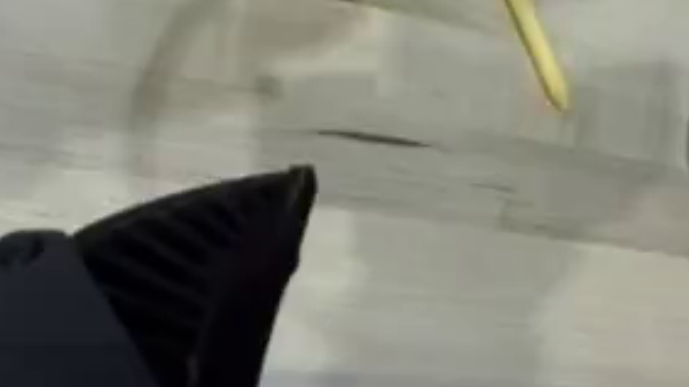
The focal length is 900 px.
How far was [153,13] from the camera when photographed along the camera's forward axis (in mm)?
386

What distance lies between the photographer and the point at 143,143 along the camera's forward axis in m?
0.398

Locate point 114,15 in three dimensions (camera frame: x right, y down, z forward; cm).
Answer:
(-9.3, -7.4, 38.5)

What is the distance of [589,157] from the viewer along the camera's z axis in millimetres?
426

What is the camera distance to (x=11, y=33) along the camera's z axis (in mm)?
382

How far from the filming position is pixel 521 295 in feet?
1.433

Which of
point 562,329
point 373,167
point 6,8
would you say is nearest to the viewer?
point 6,8

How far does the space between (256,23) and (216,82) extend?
0.030m

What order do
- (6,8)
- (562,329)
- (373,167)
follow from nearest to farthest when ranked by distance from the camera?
(6,8) < (373,167) < (562,329)

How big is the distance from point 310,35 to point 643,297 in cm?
21.3

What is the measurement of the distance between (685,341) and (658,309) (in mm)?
25

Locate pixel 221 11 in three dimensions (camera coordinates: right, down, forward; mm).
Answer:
(-51, -78, 389)

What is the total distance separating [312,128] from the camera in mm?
405

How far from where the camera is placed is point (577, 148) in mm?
424

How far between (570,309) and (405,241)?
0.304 feet

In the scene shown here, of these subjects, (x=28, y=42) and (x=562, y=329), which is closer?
(x=28, y=42)

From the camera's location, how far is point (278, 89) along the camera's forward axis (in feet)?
1.310

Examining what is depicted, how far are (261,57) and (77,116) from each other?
0.253 ft

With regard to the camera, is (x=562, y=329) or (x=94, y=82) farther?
(x=562, y=329)

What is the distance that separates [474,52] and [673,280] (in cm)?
16.0

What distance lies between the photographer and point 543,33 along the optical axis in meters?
0.401

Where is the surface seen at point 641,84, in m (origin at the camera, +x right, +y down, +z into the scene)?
(0.145, -0.053, 0.421)
